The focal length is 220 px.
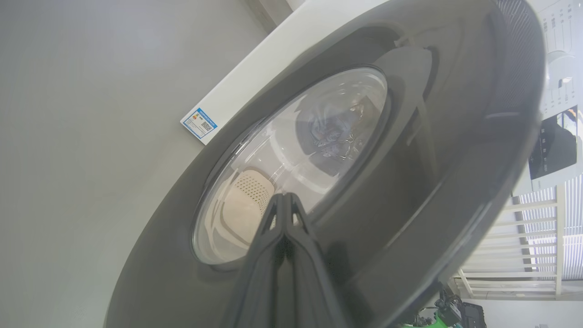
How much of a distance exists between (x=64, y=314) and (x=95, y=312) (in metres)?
0.052

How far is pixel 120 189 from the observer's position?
0.556 m

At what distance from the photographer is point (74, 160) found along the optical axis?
1.645 feet

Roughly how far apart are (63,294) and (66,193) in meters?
0.214

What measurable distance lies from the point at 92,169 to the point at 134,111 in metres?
0.181

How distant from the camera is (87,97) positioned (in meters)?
0.539

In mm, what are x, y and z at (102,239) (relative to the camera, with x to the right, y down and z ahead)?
(-444, 146, 490)

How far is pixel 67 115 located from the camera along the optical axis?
51.3cm

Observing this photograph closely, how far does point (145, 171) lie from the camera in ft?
2.021

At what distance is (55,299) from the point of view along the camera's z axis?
39.6cm

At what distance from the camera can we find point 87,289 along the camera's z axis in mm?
437

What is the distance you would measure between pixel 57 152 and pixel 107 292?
34.1 cm

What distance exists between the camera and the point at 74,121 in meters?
0.521

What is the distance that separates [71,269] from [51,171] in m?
0.221

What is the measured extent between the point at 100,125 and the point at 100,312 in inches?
17.49

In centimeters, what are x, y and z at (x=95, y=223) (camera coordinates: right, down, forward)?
(-46.0, 11.1, 49.1)

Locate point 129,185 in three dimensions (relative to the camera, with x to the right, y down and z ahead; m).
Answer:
(-0.439, 0.026, 0.573)

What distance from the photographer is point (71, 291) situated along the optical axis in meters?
0.418
